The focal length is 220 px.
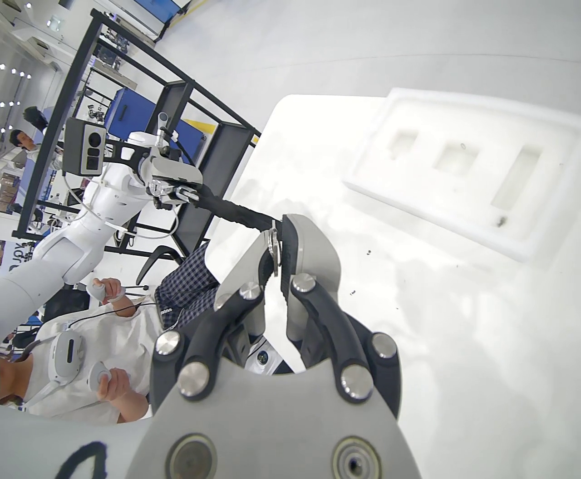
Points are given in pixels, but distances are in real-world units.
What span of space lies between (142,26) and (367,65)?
17.295 ft

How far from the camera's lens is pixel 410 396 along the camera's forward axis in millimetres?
321

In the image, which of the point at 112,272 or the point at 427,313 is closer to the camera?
the point at 427,313

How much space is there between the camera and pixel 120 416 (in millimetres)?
649

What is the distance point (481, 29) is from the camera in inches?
34.57

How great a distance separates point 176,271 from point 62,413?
0.539m

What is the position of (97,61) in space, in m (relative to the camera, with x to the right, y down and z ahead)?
(-3.466, -3.145, 3.721)

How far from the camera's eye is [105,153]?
31.0cm

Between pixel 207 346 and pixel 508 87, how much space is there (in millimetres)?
1343

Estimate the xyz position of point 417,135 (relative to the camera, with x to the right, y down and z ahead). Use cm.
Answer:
(23.8, -16.7, 37.0)

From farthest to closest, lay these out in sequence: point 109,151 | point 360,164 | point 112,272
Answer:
point 112,272, point 360,164, point 109,151

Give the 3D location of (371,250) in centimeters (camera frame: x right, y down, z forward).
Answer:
(16.7, 3.9, 40.7)

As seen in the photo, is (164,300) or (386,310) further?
(164,300)

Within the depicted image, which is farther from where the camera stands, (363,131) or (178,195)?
(363,131)

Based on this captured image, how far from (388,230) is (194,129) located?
2.204 metres

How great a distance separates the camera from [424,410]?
305 millimetres

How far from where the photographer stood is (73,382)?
1.943ft

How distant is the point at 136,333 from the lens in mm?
753

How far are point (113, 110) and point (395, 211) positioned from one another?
7.601 feet

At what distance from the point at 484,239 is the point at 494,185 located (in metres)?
0.081

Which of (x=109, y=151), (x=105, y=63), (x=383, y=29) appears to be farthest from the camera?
(x=105, y=63)

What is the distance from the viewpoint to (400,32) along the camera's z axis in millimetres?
1136

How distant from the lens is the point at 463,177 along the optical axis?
0.319m
